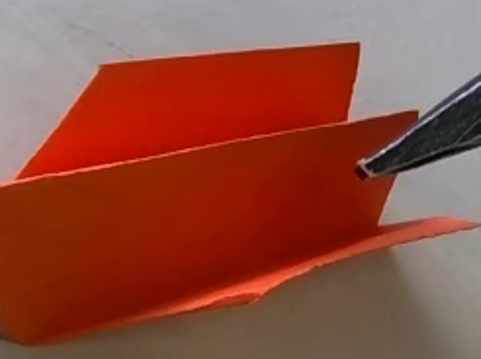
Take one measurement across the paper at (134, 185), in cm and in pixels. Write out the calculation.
Actual size ≈ 5.8 cm
Endpoints: (109, 64), (161, 316)
Apparent size = √((161 - 109)² + (316 - 64)²) = 257 px
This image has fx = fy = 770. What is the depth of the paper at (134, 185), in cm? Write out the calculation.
Distance = focal length × actual size / apparent size = 770 × 5.8 / 257 = 17.4 cm
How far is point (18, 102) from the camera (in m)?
0.202
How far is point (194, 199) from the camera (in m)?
0.164
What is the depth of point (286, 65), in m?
0.188
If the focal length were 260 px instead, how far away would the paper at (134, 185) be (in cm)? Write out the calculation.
Distance = focal length × actual size / apparent size = 260 × 5.8 / 257 = 5.9 cm
